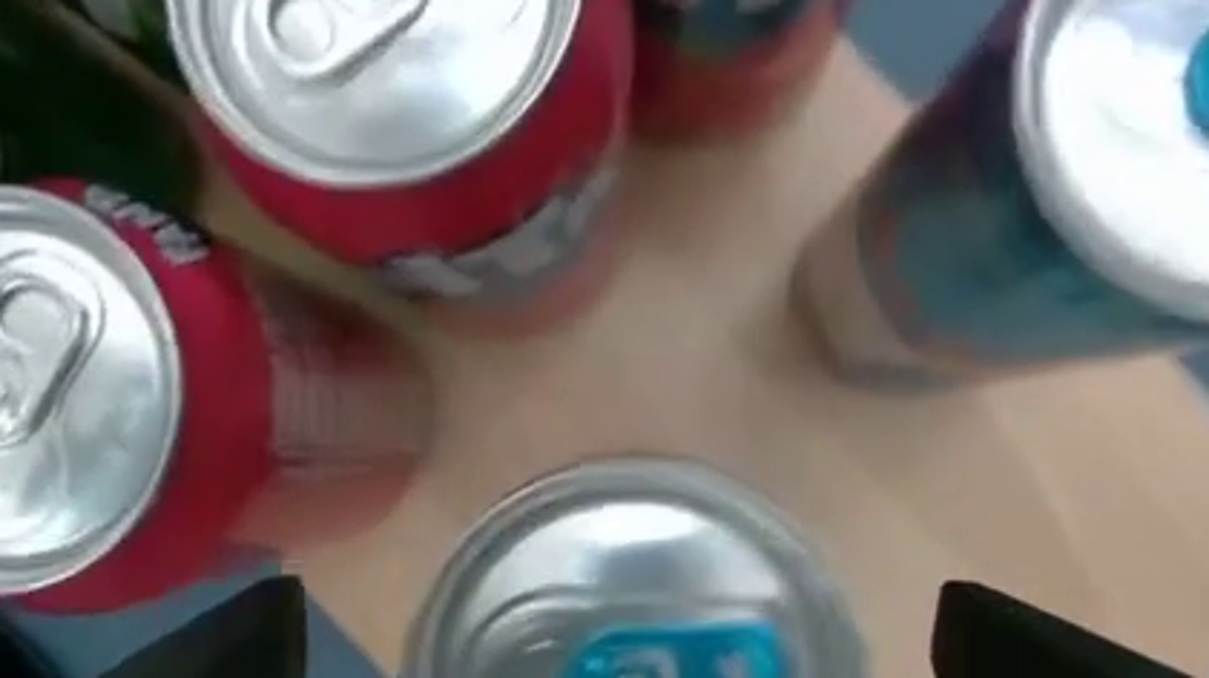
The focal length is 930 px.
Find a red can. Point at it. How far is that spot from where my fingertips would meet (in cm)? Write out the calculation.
Where the fingertips would meet: pixel (637, 619), depth ≈ 10.9 cm
Red can: pixel (104, 418), depth ≈ 12.4 cm
Ahead = object depth - fingertip depth = 12.4 - 10.9 = 1.5 cm
Right of the fingertips ≈ -7.0 cm
Down from the fingertips ≈ -2.4 cm
Total distance = √(ahead² + right² + down²) = √(1.5² + (-7.0)² + (-2.4)²) = 7.6 cm
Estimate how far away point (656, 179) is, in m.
0.231
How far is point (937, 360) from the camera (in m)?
0.166
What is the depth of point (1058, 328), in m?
0.117
